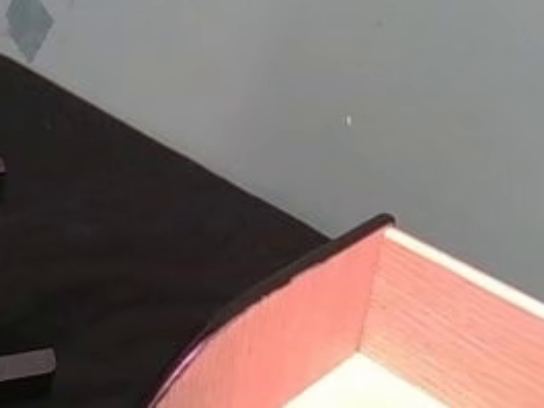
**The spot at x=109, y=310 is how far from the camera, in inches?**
17.0 in.

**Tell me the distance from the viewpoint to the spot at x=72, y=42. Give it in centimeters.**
64.9 cm.

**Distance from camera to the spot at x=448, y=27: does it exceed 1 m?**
No.

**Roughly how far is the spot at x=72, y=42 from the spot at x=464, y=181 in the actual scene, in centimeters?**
35.5 cm.

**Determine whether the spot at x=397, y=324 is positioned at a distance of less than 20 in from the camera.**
Yes.

